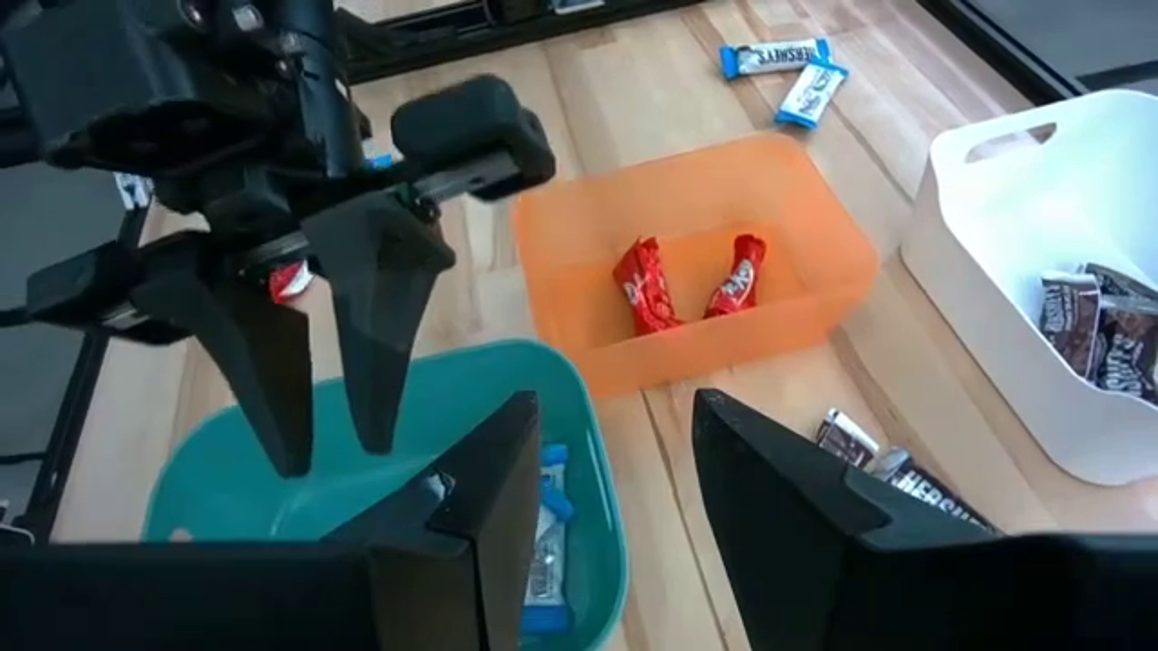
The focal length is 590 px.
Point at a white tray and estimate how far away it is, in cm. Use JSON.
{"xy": [1032, 210], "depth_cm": 38.7}
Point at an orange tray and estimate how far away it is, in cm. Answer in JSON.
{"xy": [697, 198], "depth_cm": 39.5}
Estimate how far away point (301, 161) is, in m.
0.193
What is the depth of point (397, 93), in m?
0.560
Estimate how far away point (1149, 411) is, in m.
0.236
